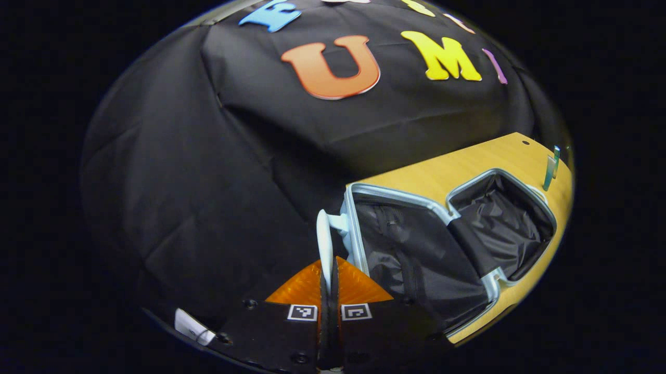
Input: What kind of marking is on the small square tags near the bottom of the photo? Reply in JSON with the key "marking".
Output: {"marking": "black-and-white blocky code pattern"}
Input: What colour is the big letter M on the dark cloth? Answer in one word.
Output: Yellow
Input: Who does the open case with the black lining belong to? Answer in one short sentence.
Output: I can't tell from the photo who owns it.
Input: Would you say the wooden table @ [468, 166] or the spot at [202, 217] is farther from the camera?
Output: I'd go with the wooden table @ [468, 166].
Input: Estimate how far from the lens the spot at [307, 157] is. (in cm)
Output: Maybe 54.2 centimetres.
